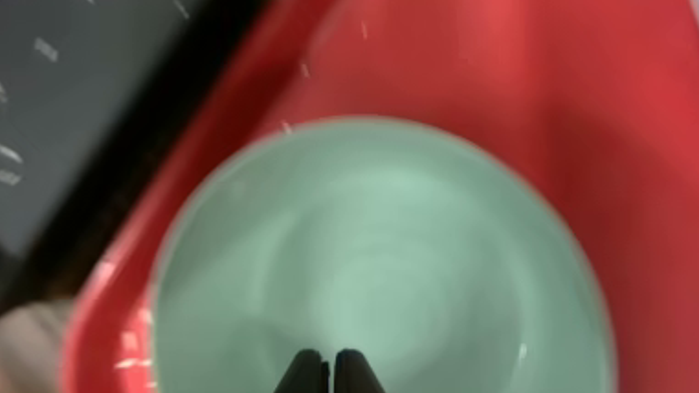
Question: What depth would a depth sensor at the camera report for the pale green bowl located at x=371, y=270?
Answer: 18.7cm

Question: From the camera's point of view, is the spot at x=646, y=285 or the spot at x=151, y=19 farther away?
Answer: the spot at x=151, y=19

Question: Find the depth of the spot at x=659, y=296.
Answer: 18.0cm

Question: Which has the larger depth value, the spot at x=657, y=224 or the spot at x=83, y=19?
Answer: the spot at x=83, y=19

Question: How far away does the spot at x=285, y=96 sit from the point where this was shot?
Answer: 20.3cm

